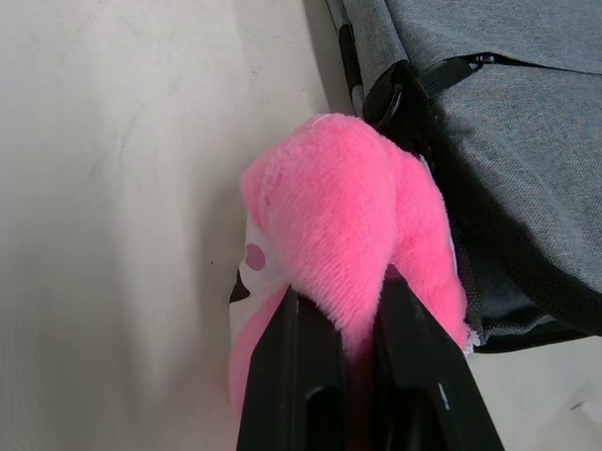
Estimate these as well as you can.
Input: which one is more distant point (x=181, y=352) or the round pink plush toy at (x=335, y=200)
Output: point (x=181, y=352)
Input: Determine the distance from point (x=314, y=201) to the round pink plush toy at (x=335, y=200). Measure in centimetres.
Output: 0.4
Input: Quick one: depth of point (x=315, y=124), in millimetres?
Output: 88
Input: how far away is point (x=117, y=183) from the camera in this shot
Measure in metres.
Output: 0.113
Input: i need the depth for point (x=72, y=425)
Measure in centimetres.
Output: 9.0
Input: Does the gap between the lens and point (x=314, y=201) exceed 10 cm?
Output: nope
